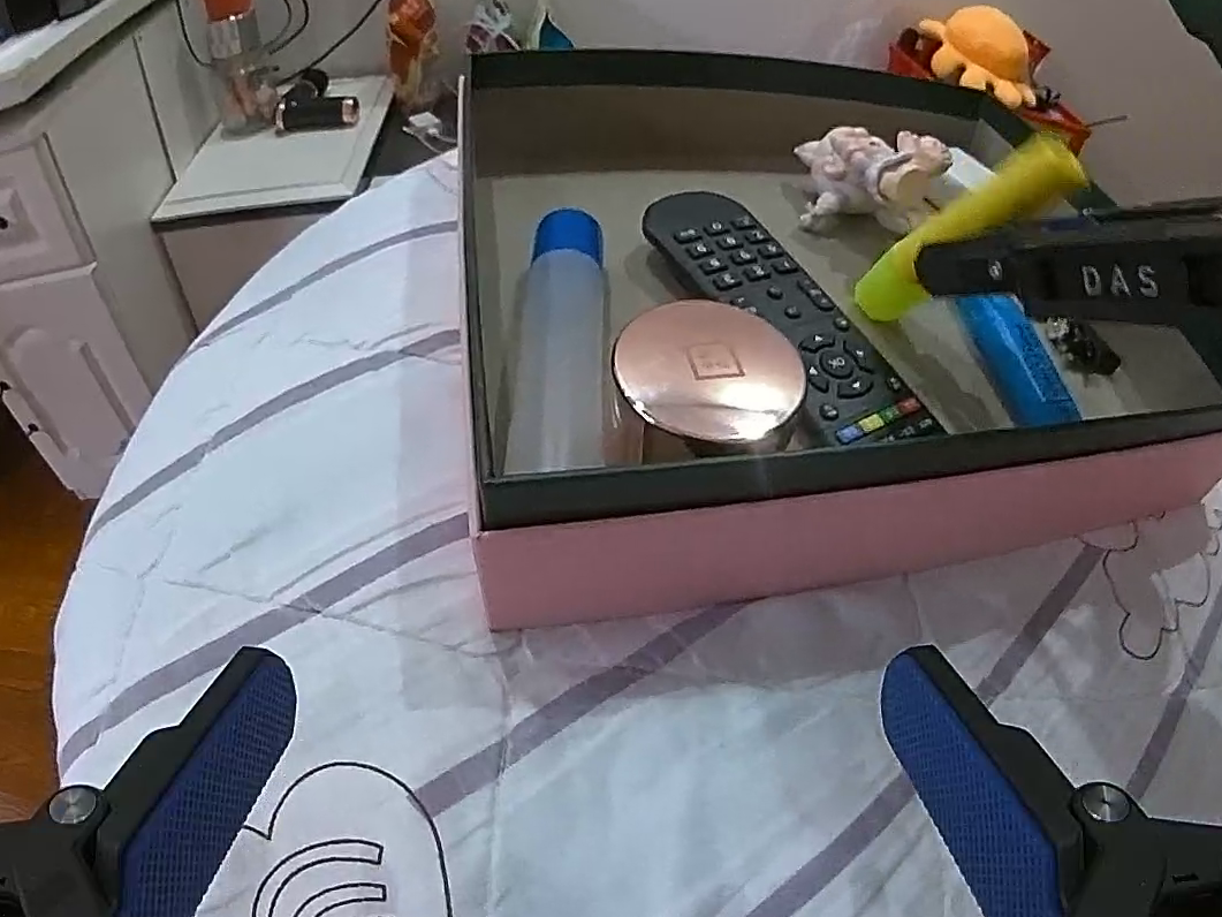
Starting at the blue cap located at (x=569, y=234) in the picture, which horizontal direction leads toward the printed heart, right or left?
left

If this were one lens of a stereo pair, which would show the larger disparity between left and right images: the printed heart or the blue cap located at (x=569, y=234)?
the printed heart

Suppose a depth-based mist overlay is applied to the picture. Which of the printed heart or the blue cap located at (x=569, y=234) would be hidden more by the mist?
the blue cap

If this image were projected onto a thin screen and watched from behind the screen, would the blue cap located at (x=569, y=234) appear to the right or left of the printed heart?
left

